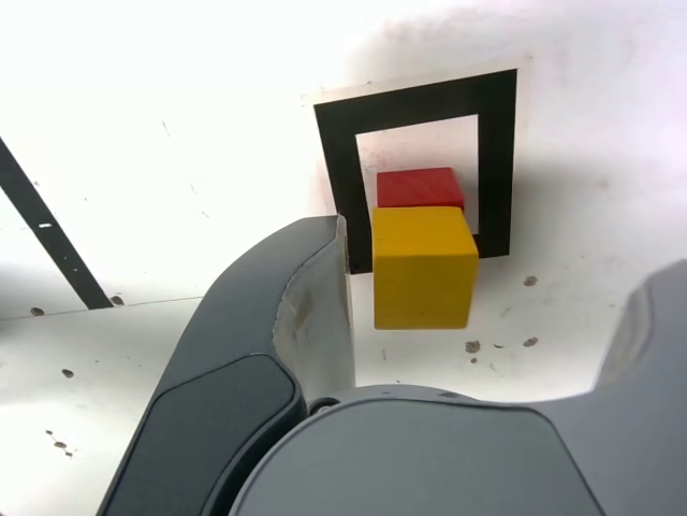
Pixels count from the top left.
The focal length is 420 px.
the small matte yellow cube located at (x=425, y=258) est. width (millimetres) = 40
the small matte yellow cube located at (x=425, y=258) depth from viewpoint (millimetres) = 161
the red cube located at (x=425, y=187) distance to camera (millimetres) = 206
